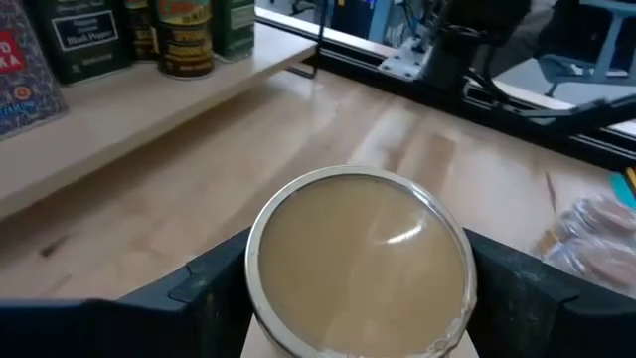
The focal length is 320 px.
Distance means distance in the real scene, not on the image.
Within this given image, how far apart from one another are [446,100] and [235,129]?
26.1 centimetres

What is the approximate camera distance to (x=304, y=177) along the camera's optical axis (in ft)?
0.316

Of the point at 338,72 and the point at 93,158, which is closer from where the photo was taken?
the point at 93,158

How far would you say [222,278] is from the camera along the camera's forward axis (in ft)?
0.227

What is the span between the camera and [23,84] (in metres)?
0.190

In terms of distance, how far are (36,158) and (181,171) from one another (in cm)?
9.1

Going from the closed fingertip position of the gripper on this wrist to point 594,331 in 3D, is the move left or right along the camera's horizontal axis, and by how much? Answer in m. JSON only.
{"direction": "right", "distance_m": 0.034}

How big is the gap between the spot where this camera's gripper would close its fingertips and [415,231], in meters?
0.026

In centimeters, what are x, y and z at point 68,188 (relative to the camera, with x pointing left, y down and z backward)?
(18.1, 0.5, -22.8)

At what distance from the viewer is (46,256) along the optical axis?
0.618 feet

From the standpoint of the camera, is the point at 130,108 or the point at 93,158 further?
the point at 130,108

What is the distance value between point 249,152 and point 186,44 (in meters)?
0.102

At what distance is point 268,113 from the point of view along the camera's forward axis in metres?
0.344

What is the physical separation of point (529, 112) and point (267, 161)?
0.316 meters

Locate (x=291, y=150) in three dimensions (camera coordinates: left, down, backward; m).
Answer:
(0.027, -0.029, -0.301)

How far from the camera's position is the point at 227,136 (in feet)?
0.992

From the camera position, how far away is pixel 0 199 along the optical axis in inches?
6.40

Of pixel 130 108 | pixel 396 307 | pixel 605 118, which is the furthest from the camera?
pixel 605 118

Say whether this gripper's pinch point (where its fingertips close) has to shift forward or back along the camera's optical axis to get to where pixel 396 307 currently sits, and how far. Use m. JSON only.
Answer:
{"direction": "back", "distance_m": 0.031}

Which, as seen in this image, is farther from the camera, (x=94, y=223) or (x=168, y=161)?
(x=168, y=161)

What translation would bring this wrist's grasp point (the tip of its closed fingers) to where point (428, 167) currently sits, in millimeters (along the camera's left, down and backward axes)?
(-96, -33, -204)

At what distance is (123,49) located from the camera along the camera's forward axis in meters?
0.267

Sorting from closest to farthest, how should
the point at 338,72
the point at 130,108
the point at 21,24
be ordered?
1. the point at 21,24
2. the point at 130,108
3. the point at 338,72

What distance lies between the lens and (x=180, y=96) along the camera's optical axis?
25.9 cm

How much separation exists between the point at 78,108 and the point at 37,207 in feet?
0.236

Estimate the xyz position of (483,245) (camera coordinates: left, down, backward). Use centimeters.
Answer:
(-4.3, 1.7, -8.4)

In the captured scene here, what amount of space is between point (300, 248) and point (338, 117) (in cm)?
28.9
